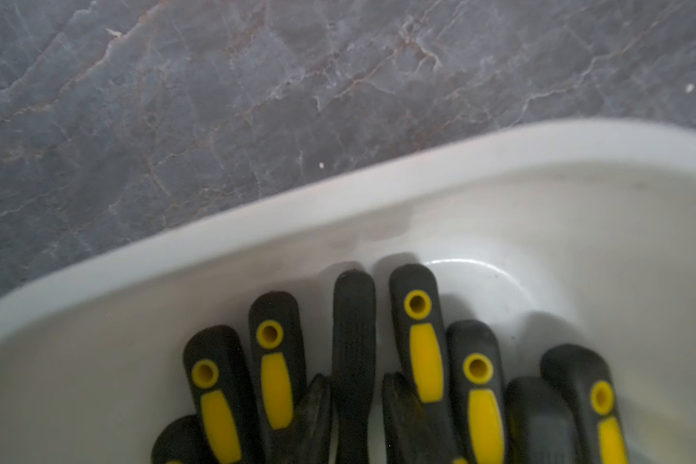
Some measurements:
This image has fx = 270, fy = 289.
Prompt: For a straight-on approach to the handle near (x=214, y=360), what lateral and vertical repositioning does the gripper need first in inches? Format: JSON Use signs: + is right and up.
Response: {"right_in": -1.7, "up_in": 0.6}

